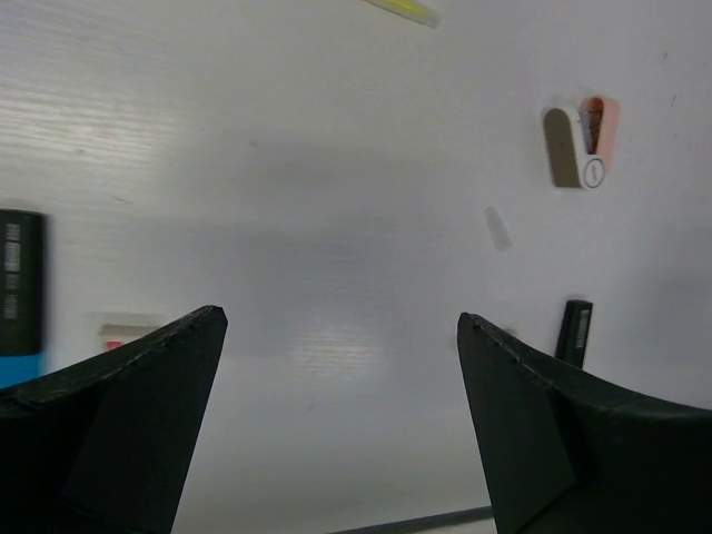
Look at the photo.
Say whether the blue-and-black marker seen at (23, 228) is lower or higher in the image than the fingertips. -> higher
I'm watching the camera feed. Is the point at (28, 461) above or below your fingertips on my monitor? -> below
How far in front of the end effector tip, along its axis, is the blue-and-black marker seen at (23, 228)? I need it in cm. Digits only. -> 7
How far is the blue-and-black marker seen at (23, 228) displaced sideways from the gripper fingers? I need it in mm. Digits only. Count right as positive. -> -158
